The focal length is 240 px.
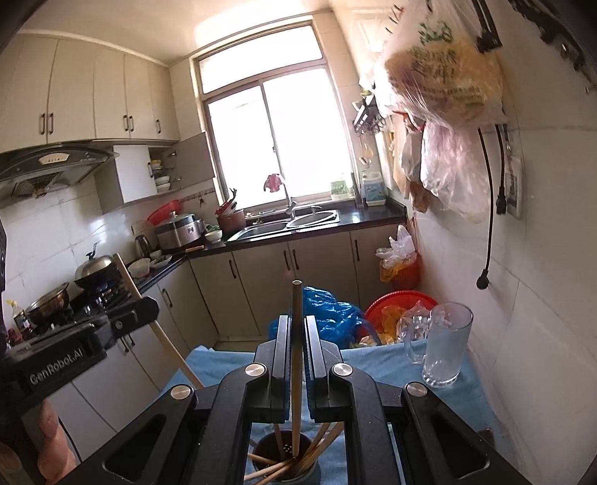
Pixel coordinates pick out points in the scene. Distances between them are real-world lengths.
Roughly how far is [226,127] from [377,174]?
1329 mm

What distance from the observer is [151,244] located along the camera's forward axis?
1.71 m

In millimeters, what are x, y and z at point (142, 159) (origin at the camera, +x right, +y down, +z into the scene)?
(-1162, -651, 1449)

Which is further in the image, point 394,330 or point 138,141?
point 138,141

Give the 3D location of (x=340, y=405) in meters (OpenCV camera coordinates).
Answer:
(0.013, 0.048, 0.058)

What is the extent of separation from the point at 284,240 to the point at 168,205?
1.05 metres

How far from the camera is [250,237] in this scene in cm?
151.9

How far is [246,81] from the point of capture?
5.593ft

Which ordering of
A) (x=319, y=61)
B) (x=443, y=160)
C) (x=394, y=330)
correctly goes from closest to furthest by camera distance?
(x=443, y=160), (x=394, y=330), (x=319, y=61)

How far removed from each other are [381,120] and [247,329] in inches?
65.93

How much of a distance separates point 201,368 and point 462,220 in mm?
842

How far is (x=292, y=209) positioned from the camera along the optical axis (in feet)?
5.82

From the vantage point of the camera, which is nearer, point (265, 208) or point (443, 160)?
point (443, 160)

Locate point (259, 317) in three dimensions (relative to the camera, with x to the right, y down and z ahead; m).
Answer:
(-0.275, 0.526, 1.600)

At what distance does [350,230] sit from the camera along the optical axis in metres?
1.32

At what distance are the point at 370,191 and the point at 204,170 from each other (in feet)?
4.50

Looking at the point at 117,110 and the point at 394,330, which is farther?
the point at 117,110

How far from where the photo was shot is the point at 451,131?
0.43m

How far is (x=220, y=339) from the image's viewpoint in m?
1.72

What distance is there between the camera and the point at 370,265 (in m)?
1.37

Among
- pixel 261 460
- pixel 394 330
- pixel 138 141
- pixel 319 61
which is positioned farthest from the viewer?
pixel 319 61

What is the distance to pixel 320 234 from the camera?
1361 mm

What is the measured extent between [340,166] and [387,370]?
65.36 inches
